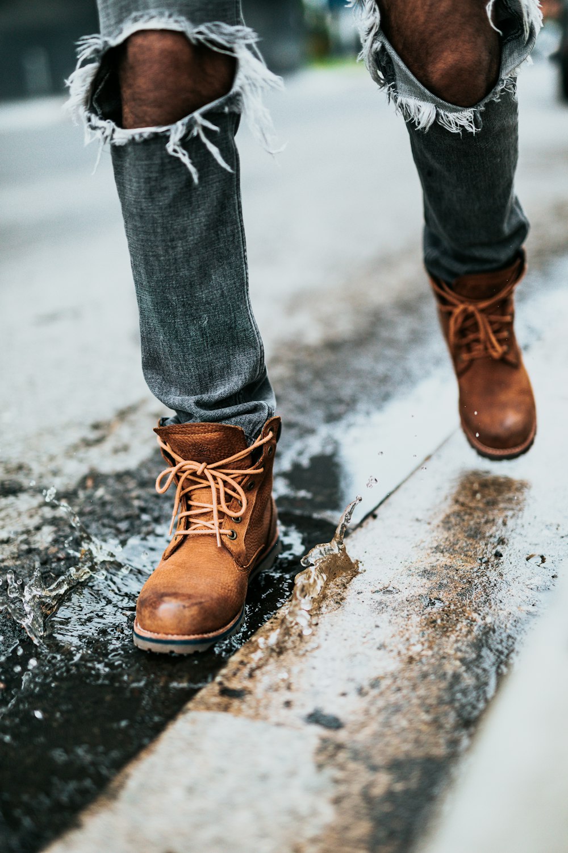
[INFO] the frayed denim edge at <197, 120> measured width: 200 mm
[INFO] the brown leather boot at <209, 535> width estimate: 110 mm
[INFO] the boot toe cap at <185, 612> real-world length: 95 mm
